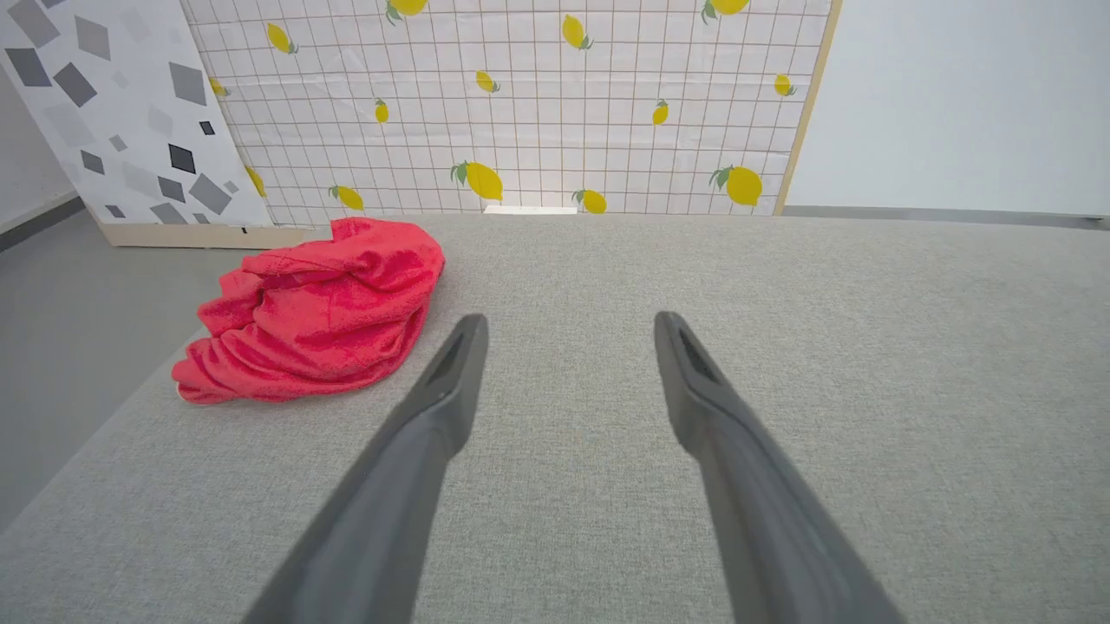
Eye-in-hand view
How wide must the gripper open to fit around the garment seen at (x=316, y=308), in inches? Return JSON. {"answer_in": 4.2}
